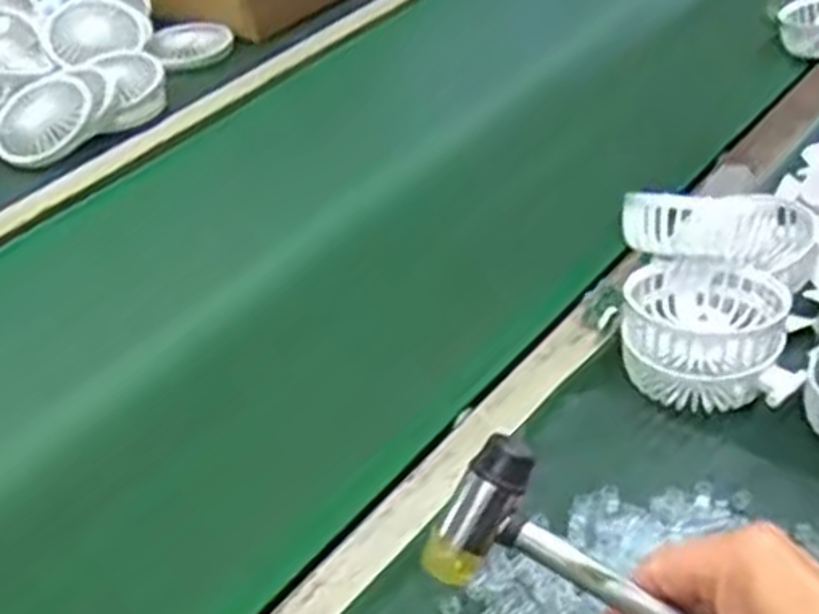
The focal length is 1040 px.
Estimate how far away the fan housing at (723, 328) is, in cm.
59.1
